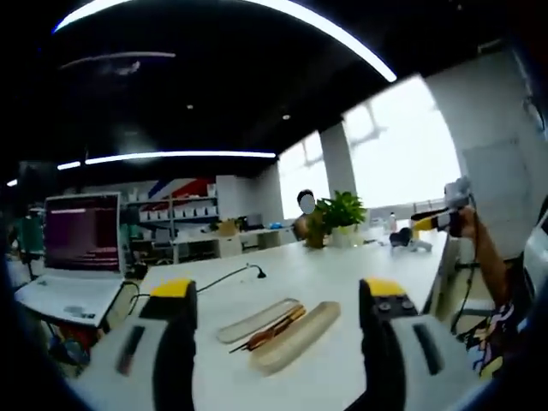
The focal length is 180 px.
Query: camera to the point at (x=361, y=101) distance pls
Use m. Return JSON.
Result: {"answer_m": 2.35}
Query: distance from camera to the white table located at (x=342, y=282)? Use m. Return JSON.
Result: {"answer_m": 0.52}
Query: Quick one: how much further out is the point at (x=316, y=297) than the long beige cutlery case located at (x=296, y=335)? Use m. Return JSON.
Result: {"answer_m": 0.17}
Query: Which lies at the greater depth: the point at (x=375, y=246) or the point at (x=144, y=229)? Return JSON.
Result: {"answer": "point at (x=144, y=229)"}
